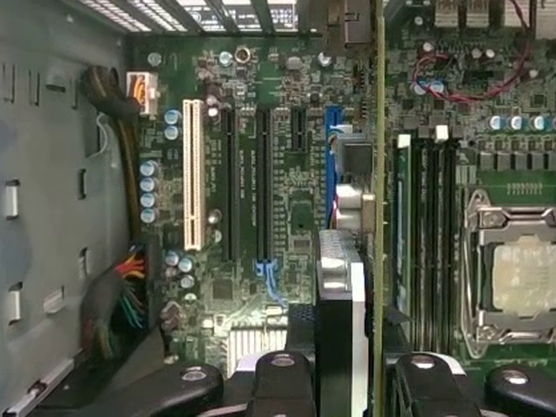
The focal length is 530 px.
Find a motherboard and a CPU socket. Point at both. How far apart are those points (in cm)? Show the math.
Motherboard: at (526, 256), depth ≈ 31.2 cm
CPU socket: at (526, 293), depth ≈ 31.3 cm
Offset in the image plane ≈ 2.3 cm
Depth offset = 31.3 - 31.2 = 0.1 cm
Straight-line distance = sqrt(offset in the image plane^2 + depth offset^2) = sqrt(2.3^2 + 0.1^2) = 2.3 cm
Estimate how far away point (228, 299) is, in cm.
31.4
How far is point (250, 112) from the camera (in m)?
0.311
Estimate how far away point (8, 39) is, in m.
0.188
